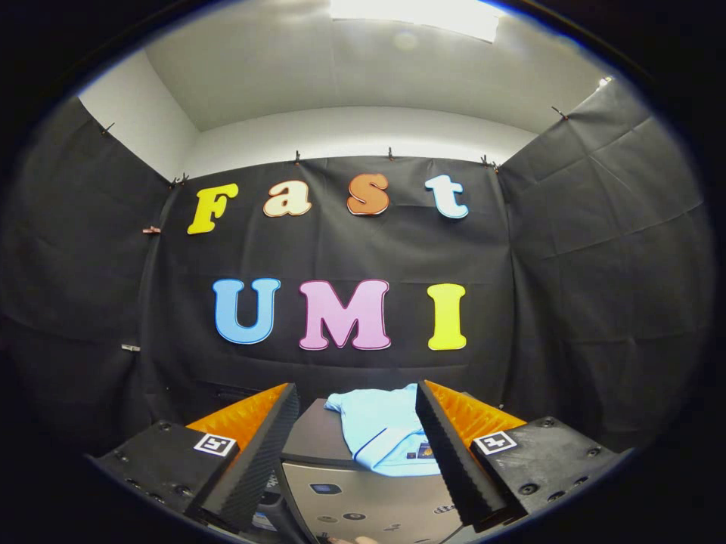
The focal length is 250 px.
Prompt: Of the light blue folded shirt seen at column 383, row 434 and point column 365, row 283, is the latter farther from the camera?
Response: Yes

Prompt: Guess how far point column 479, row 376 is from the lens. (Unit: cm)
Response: 87.3 centimetres

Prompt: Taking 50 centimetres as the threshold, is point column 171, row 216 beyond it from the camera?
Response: Yes

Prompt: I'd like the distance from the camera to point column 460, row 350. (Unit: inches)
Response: 36.0 inches

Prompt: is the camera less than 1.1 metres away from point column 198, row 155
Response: No

